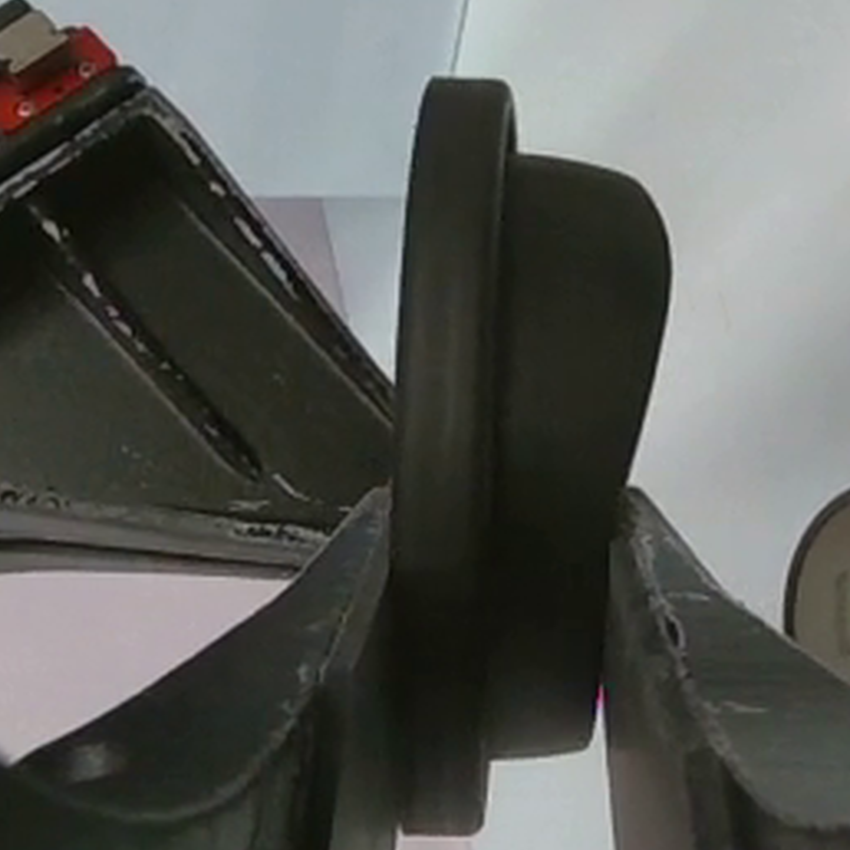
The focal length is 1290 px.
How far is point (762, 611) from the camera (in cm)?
49.4
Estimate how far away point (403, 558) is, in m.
0.122
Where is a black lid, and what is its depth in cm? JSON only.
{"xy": [518, 466], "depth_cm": 12.9}
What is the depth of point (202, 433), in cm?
18.1
